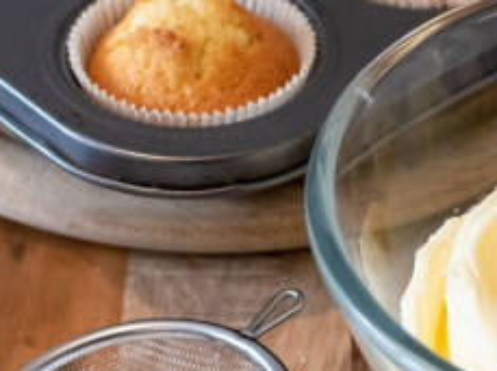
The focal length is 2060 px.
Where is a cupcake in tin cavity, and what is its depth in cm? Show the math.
Pixel: (192, 50)
Edge pixels: (68, 53), (315, 48)
Size in the image = √((315 - 68)² + (53 - 48)²) = 247 px
Real size ≈ 6.8 cm
Distance = focal length × real size / size in the image = 2060 × 6.8 / 247 = 56.7 cm
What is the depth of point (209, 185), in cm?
53.4
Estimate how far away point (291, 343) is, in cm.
52.6
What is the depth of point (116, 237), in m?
0.55
